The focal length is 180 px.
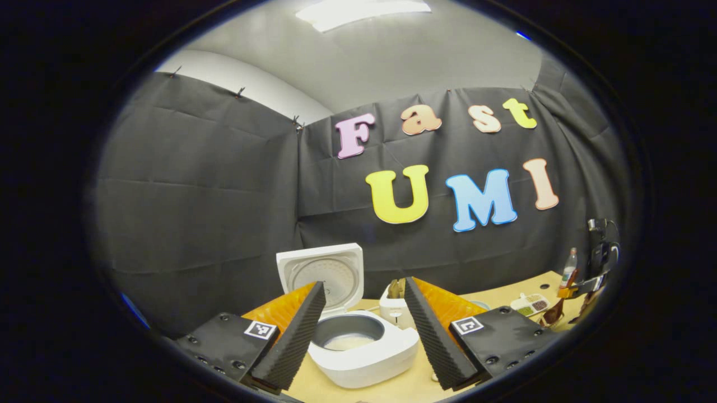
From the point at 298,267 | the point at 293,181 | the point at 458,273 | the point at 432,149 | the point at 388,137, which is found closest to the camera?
the point at 298,267

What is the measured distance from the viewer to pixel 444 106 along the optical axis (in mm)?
875

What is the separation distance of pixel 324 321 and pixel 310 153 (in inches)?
47.59

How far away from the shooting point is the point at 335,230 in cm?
103.6

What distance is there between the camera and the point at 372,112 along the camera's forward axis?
109.3 centimetres

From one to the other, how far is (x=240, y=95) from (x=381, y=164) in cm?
109.7

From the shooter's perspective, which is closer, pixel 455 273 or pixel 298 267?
pixel 298 267

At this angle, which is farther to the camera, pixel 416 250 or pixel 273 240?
pixel 273 240

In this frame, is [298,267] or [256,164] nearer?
[298,267]

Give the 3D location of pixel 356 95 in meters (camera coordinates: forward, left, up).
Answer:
(2.524, 0.035, 2.100)

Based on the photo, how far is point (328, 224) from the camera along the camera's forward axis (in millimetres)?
1065

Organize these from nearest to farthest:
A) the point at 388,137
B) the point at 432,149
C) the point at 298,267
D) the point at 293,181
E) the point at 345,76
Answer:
the point at 298,267
the point at 432,149
the point at 388,137
the point at 293,181
the point at 345,76

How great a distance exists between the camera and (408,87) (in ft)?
7.214

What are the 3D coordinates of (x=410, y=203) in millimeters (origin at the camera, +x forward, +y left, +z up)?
(894, -270, 3)

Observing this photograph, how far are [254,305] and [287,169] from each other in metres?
1.031

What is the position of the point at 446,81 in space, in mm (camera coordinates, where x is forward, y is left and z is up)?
(1871, -1362, 2150)

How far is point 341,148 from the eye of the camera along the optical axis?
114.1 cm

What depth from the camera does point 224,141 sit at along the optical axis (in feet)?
2.392

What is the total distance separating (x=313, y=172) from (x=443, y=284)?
112.2cm

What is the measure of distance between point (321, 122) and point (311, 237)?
3.301 ft

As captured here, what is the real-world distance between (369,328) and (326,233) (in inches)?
28.89

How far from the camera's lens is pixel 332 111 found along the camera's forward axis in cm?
301.2

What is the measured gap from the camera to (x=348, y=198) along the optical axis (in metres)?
1.044
